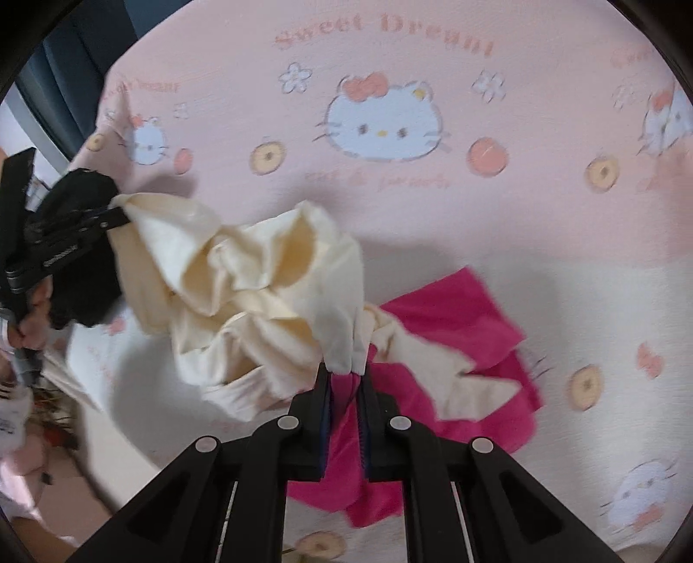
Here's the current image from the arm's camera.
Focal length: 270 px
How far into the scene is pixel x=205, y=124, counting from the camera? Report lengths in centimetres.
34.9 cm
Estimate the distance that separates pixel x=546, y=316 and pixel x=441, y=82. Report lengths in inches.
12.9 in
